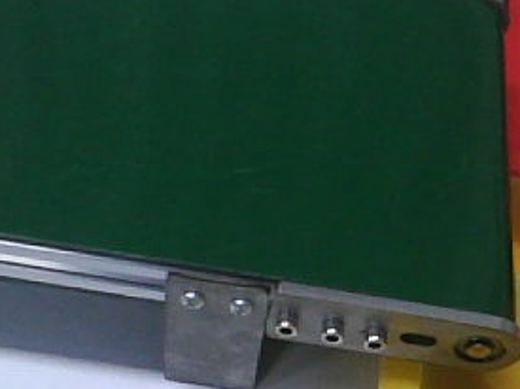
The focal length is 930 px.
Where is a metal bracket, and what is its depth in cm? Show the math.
Location: (216, 318)
Edge pixels: (166, 325), (262, 338)
Size in pixels = sqrt((262 - 166)^2 + (338 - 325)^2) = 97 px
True size: about 3.2 cm
Depth = focal length * true size / size in pixels = 930 * 3.2 / 97 = 30.7 cm
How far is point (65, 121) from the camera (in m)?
0.314
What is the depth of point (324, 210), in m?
0.305
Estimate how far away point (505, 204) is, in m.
0.317
